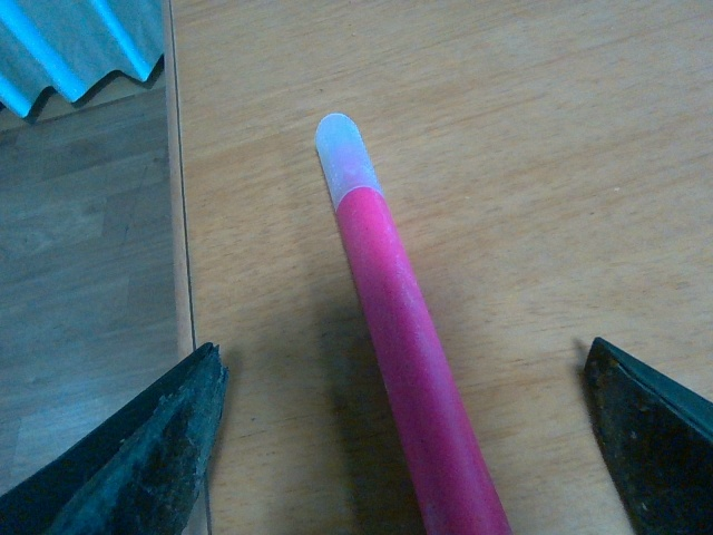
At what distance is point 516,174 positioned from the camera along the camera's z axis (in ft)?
0.459

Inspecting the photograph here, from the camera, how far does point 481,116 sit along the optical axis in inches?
6.18

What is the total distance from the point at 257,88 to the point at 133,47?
1017 millimetres

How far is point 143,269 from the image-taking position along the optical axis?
0.802 meters

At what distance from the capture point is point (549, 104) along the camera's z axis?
15.5 centimetres

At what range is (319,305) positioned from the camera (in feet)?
0.412

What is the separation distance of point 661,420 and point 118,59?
1.231 metres

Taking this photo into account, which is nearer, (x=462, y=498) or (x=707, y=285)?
(x=462, y=498)

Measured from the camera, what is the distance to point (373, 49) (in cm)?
19.0

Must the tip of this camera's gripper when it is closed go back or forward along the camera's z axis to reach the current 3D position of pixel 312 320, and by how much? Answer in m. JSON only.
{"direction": "forward", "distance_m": 0.021}

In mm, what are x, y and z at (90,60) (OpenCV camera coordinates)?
(-615, -494, 1021)

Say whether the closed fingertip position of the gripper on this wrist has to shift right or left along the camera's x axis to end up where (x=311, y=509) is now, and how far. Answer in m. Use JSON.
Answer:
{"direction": "left", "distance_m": 0.020}

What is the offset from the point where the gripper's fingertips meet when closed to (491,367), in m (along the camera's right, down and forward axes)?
(0.023, 0.004, 0.007)

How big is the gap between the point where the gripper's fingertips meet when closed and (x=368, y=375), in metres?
0.014

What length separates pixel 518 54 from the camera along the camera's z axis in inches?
6.78

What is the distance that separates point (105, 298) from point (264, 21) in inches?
28.03

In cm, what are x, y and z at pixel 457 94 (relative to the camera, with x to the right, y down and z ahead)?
(3.8, -6.7, 16.5)

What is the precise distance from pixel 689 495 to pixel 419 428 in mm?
46

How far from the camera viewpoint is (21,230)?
0.887m

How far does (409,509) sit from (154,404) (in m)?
0.057

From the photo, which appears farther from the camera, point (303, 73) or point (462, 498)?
point (303, 73)

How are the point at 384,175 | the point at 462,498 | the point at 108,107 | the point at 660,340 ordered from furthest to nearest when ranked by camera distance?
the point at 108,107 > the point at 384,175 > the point at 660,340 > the point at 462,498

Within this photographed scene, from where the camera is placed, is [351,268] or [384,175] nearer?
[351,268]

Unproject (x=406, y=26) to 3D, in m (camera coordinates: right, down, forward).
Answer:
(0.022, -0.109, 0.195)

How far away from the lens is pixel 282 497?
0.330 feet

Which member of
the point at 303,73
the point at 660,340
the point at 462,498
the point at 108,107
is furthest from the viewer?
the point at 108,107

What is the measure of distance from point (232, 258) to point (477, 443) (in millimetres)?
90
